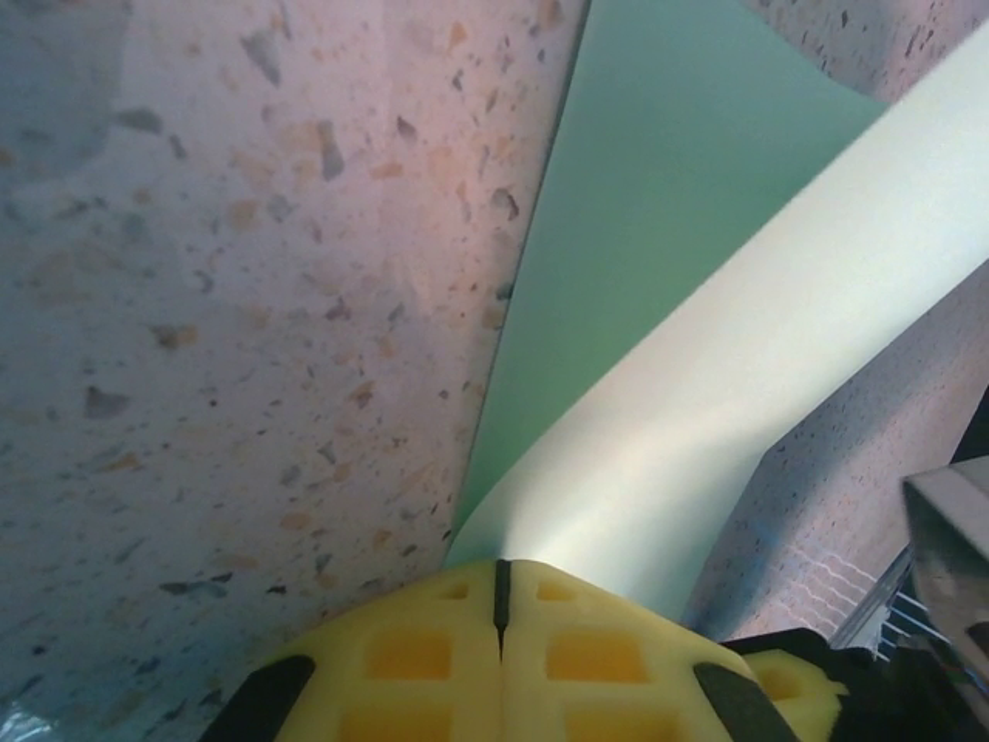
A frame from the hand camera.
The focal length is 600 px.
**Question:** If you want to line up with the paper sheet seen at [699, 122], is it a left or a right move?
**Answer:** right

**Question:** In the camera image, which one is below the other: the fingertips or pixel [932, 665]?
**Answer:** pixel [932, 665]

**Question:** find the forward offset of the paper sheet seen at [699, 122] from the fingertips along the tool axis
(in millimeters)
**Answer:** 26 mm

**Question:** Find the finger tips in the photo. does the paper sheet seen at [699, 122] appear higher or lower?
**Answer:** higher

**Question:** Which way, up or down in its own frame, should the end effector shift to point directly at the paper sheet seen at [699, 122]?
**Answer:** up

